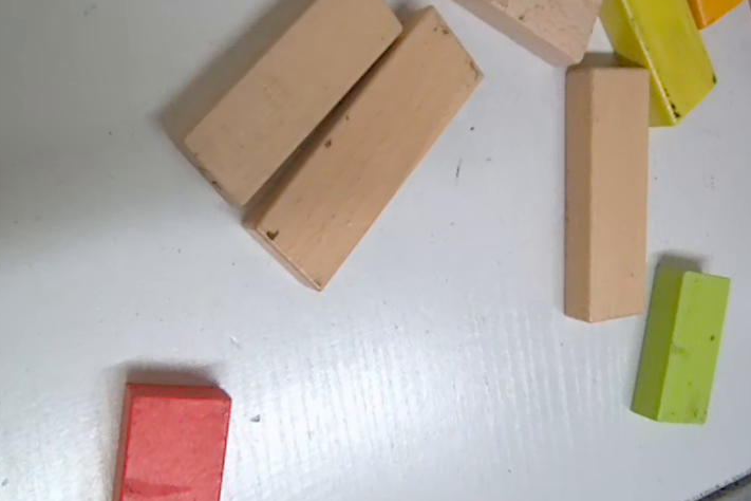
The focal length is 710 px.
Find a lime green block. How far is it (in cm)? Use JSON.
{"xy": [692, 298], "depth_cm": 28.8}
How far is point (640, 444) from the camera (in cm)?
30.4
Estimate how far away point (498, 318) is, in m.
0.26
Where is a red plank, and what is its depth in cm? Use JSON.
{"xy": [177, 422], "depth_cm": 20.2}
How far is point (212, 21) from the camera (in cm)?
20.7
